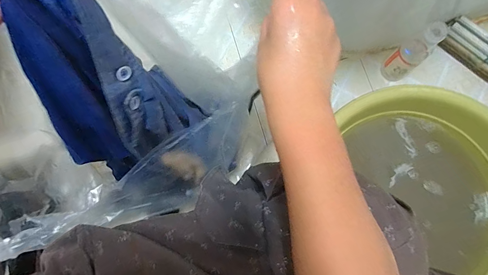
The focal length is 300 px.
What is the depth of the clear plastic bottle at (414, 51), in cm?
68.9
